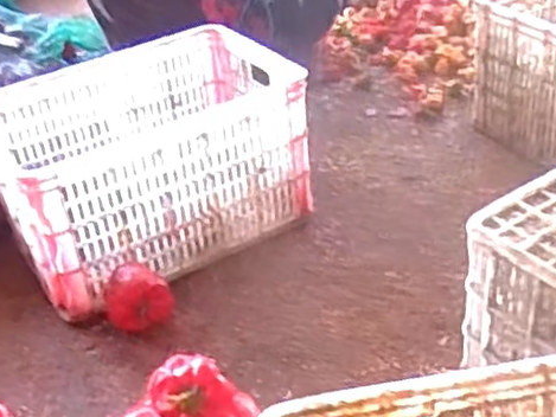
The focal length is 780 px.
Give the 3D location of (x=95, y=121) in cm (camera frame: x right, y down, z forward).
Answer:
(-35.9, -17.1, 152.8)

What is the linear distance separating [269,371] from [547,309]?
0.44 m

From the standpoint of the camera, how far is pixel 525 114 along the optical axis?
155.3 centimetres

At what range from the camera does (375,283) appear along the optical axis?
51.46 inches

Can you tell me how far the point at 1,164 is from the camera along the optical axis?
4.680 ft

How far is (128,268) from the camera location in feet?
4.09

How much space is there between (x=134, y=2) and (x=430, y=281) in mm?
1038

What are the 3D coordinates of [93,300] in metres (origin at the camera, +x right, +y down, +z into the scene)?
(-0.305, 0.152, 1.283)

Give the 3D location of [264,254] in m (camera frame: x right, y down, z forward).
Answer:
(-0.023, 0.081, 1.386)

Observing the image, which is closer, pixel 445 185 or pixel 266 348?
pixel 266 348

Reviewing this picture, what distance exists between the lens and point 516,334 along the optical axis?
0.94 meters

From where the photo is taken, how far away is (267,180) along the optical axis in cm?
139.0

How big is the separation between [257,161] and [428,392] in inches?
27.35

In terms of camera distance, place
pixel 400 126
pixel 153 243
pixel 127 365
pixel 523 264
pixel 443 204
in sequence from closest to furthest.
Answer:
pixel 523 264
pixel 127 365
pixel 153 243
pixel 443 204
pixel 400 126

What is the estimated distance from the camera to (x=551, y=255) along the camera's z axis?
874 mm

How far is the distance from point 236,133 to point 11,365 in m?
0.52

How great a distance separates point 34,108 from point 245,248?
479mm

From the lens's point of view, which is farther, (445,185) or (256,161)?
(445,185)

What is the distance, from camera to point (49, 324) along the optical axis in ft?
4.21

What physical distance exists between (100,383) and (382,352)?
16.81 inches

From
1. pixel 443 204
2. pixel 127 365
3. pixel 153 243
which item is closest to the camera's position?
pixel 127 365

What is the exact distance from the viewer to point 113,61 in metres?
1.54
